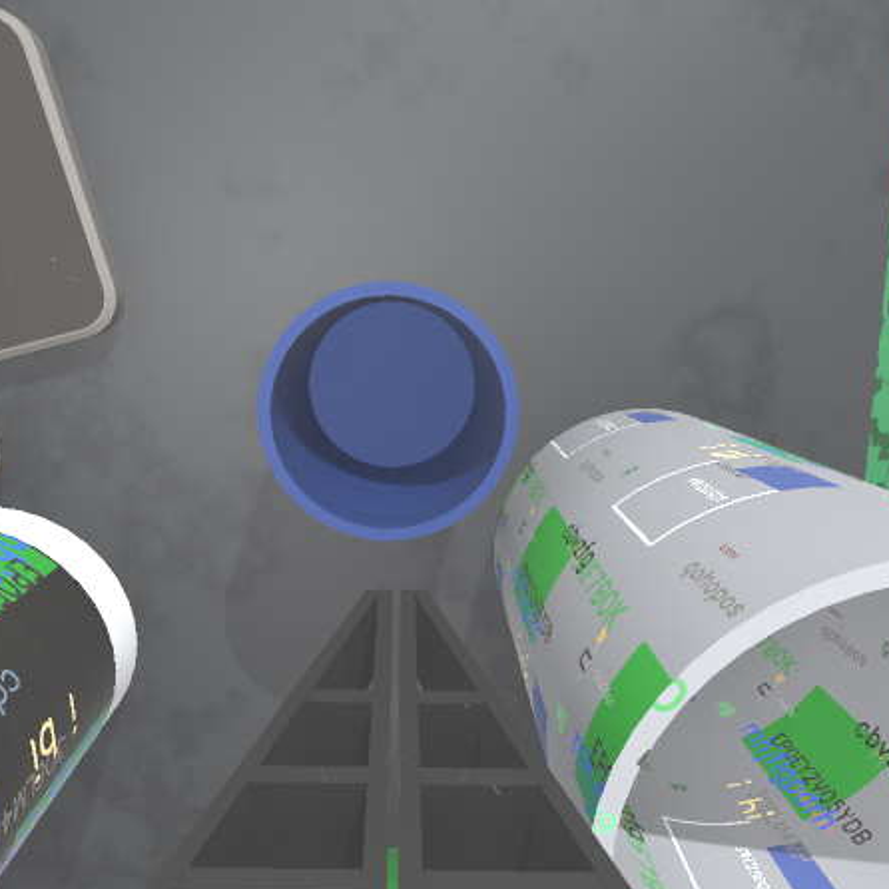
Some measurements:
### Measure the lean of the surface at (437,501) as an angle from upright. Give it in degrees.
1

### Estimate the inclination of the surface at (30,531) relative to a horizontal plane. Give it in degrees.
90

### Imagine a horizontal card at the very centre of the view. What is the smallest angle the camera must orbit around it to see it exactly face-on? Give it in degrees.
12

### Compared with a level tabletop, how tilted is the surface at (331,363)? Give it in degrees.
0

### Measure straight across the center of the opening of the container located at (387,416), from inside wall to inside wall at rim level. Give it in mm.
43

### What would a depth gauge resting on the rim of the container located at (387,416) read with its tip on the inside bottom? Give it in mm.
44

